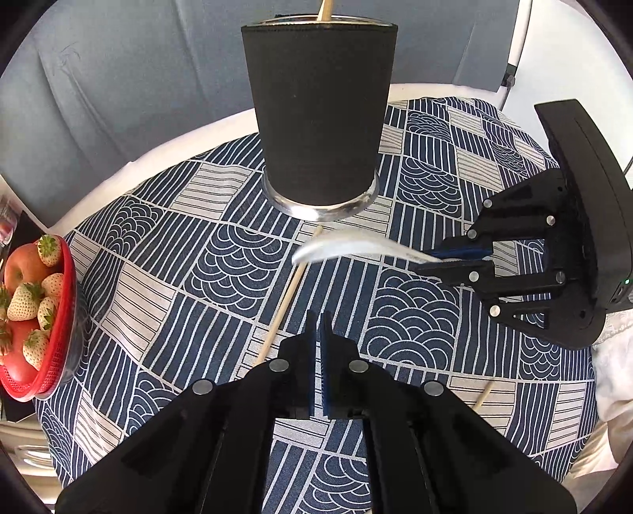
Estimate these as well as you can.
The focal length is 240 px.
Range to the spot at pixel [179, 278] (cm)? 18.4
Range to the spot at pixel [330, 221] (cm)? 21.1
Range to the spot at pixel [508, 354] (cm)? 14.6
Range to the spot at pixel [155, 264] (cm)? 19.3
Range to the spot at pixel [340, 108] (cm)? 12.9
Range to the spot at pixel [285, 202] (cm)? 21.2
